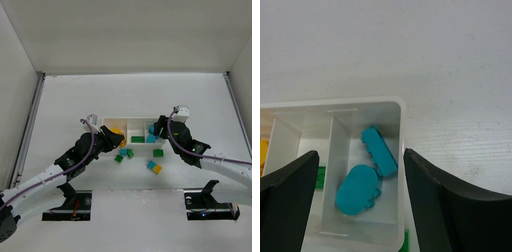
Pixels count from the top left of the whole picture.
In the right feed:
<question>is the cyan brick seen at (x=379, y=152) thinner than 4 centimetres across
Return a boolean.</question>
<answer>true</answer>
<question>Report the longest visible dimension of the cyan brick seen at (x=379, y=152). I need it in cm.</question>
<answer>7</answer>
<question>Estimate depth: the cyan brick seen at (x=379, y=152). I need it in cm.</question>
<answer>25</answer>
